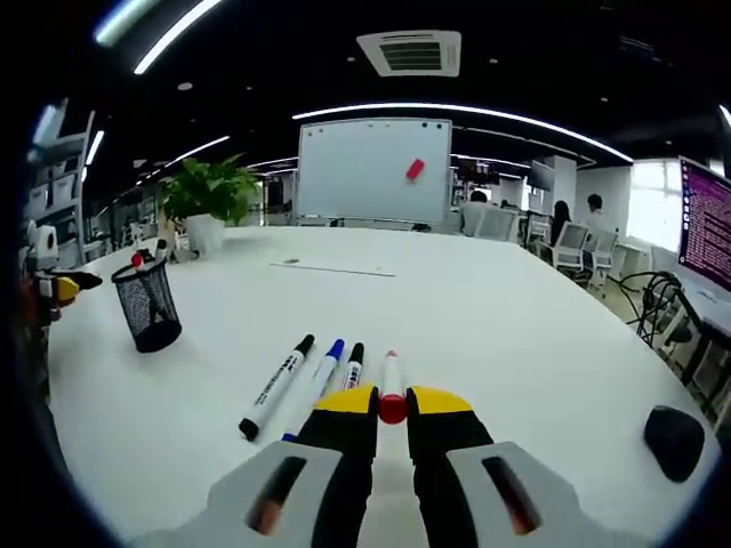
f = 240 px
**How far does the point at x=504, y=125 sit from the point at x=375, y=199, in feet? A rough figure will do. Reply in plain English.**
Around 13 ft, point to point.

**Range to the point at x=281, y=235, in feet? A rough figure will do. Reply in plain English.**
It's roughly 3 ft from the lens.

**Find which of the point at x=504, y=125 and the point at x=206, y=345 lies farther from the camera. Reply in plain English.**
The point at x=504, y=125, I'd say.

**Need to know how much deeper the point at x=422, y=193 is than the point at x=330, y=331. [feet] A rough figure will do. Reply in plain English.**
Something like 3 ft.

